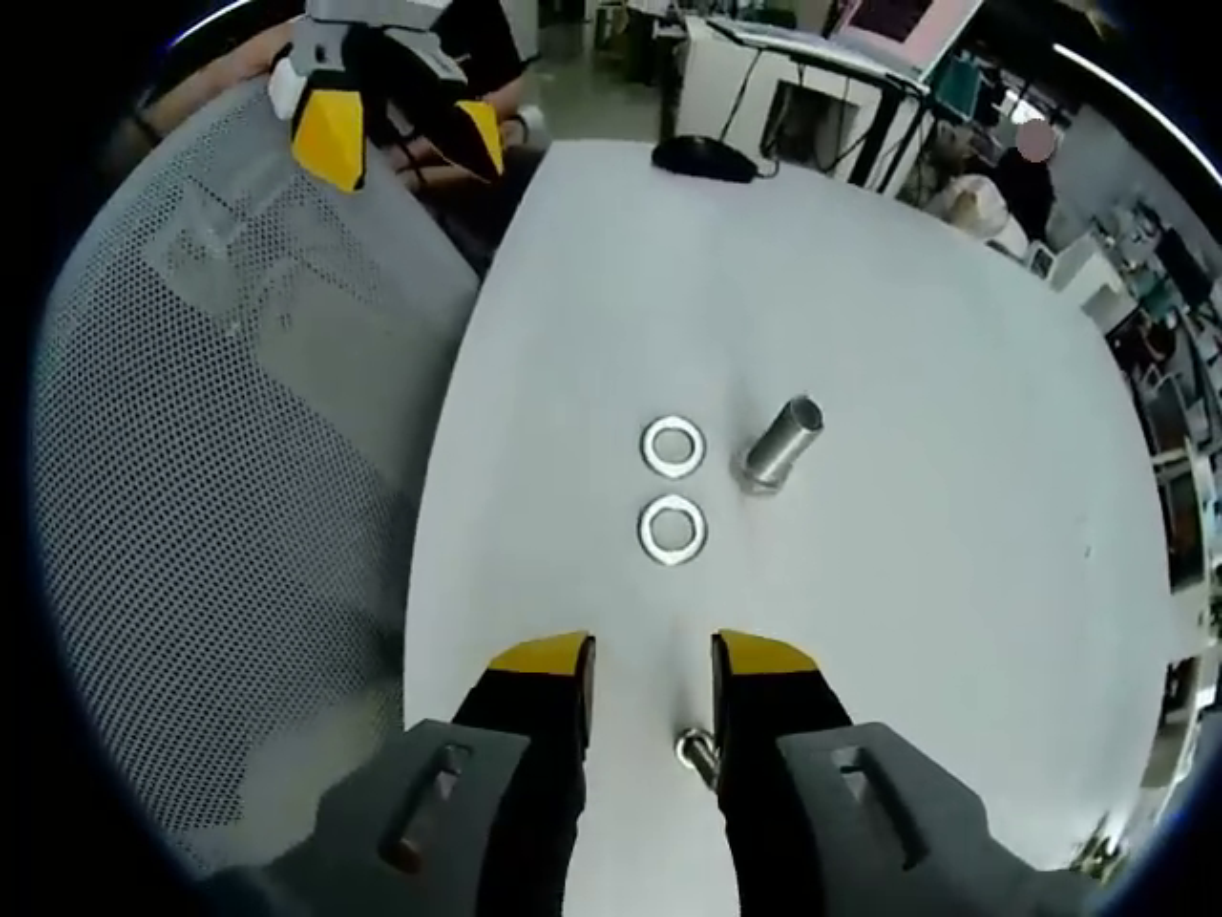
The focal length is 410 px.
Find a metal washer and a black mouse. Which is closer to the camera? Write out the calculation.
Metal washer: at (669, 425), depth ~ 22.7 cm
Black mouse: at (690, 153), depth ~ 32.7 cm
Compare the depths: 22.7 < 32.7
Closer: metal washer
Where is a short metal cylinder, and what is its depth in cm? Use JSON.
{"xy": [766, 463], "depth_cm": 19.1}
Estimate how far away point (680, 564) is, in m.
0.198
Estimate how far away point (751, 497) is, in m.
0.213
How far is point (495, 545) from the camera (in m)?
0.198
